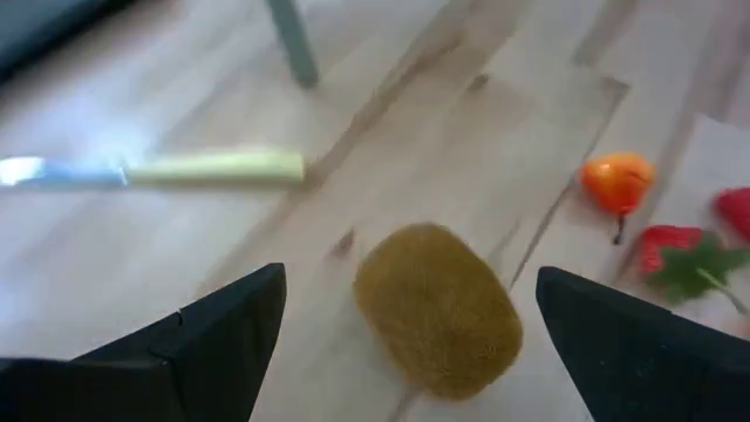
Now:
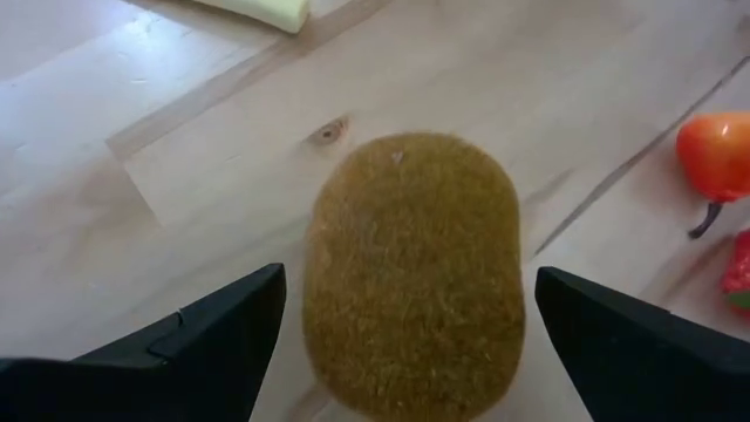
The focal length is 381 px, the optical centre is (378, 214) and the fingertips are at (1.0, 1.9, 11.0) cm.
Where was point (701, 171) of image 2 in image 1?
[604, 197]
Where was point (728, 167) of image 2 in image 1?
[616, 192]
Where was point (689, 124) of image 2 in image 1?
[585, 168]
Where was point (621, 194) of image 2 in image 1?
[560, 224]
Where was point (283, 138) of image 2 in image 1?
[313, 257]
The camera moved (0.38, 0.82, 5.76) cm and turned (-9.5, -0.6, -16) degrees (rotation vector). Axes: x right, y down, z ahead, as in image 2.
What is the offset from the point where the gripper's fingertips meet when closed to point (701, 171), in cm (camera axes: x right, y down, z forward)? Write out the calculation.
Match in image 1: (604, 197)
Lens distortion: small
Corrected for the turn = (604, 197) rotated by (9.5, 0.6, 16) degrees = (616, 198)
Disparity in x = 616 - 701 = -85 px
Pixels from centre = 616 - 378 = 238 px
Depth = (focal length · move right - pixels from centre · move ahead) / disparity = (381 · 0.38 - 238 · 5.76) / (-85) = (144.78 - 1370.88) / (-85) = -1226.1 / (-85) = 14.4 cm
Right of the camera ≈ 12.4 cm
Down from the camera ≈ -1.6 cm
Offset = (right, down, depth) - fingertips = (12.4, -1.6, 14.4) - (1.0, 1.9, 11.0) = (11.4, -3.5, 3.4) cm
Would closing now pinch that exact spot? no
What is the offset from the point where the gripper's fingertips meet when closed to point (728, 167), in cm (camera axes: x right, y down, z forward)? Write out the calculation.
Match in image 1: (616, 192)
Lens distortion: small
Corrected for the turn = (616, 192) rotated by (9.5, 0.6, 16) degrees = (629, 197)
Disparity in x = 629 - 728 = -99 px
Pixels from centre = 629 - 378 = 251 px
Depth = (focal length · move right - pixels from centre · move ahead) / disparity = (381 · 0.38 - 251 · 5.76) / (-99) = (144.78 - 1445.76) / (-99) = -1300.98 / (-99) = 13.1 cm
Right of the camera ≈ 12.2 cm
Down from the camera ≈ -1.7 cm
Offset = (right, down, depth) - fingertips = (12.2, -1.7, 13.1) - (1.0, 1.9, 11.0) = (11.2, -3.6, 2.1) cm
Would closing now pinch that exact spot? no
